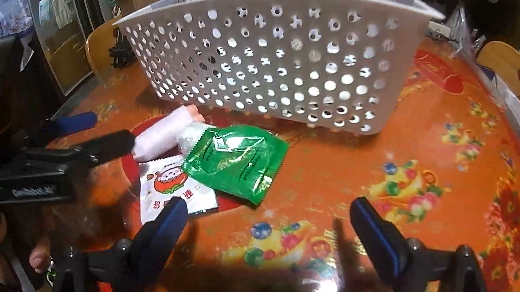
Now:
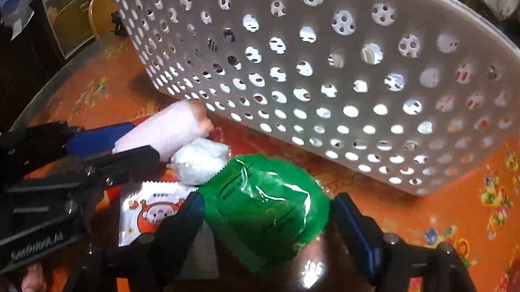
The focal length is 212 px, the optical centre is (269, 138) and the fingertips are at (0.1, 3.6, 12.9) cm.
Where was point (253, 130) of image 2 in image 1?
[232, 110]
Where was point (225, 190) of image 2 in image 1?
[206, 153]
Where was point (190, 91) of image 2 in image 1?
[185, 91]
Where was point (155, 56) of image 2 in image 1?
[156, 74]
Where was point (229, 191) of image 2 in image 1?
[210, 153]
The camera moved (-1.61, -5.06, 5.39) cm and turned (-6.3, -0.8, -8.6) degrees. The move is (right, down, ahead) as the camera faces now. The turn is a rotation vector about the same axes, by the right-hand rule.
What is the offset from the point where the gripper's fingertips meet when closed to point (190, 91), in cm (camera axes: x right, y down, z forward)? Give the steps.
Match in image 1: (185, 91)
Lens distortion: too large to triangulate
Depth ≈ 14.9 cm
Right of the camera ≈ -5.9 cm
Down from the camera ≈ -3.6 cm
Offset = (right, down, depth) - fingertips = (-5.9, -3.6, 14.9) - (0.1, 3.6, 12.9) = (-6.0, -7.2, 2.0) cm
If I closed now, would that point be between the fingertips? no
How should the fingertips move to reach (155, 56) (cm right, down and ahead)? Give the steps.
Match in image 1: (156, 74)
Lens distortion: too large to triangulate
Depth ≈ 13.3 cm
Right of the camera ≈ -8.6 cm
Down from the camera ≈ -6.2 cm
Offset = (right, down, depth) - fingertips = (-8.6, -6.2, 13.3) - (0.1, 3.6, 12.9) = (-8.7, -9.8, 0.4) cm
If I closed now, would that point be between the fingertips? no
